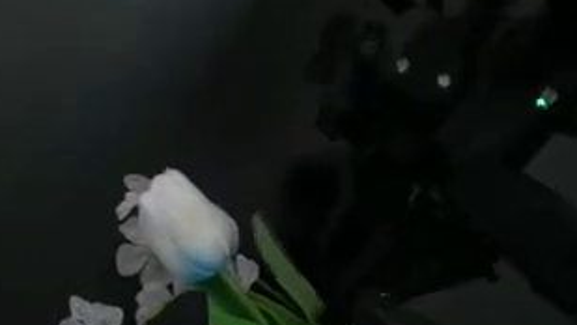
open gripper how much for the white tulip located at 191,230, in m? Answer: 0.032 m.
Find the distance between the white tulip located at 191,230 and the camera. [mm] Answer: 248 mm.
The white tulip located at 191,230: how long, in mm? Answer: 45 mm.
